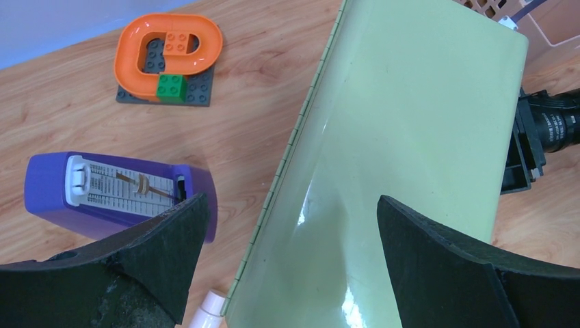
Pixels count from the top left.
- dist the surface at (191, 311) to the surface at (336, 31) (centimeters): 34.0
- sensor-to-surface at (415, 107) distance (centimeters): 20.5
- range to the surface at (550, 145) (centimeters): 29.0
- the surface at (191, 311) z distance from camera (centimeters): 34.8
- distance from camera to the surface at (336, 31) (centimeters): 22.9
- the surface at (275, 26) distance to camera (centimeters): 44.3
